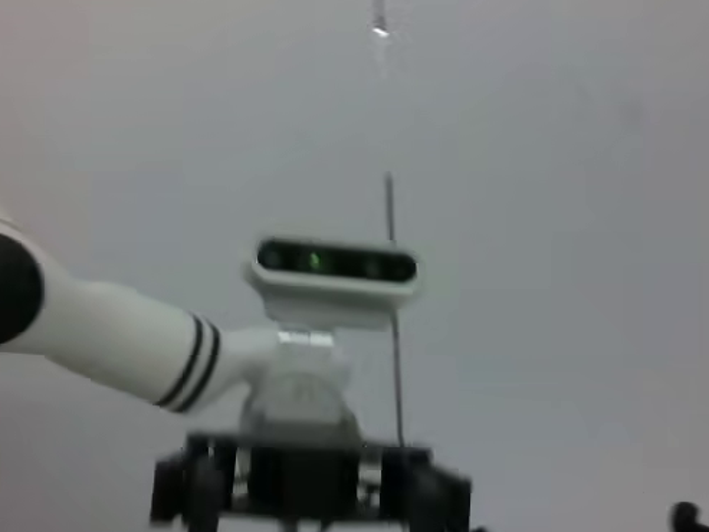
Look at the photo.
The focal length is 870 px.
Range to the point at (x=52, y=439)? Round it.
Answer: Depth: 85 cm.
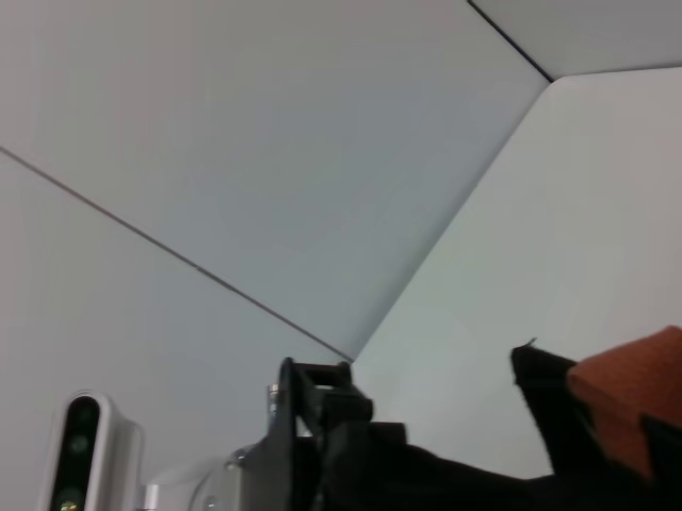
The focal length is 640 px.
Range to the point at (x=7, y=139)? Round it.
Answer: Depth: 62 cm.
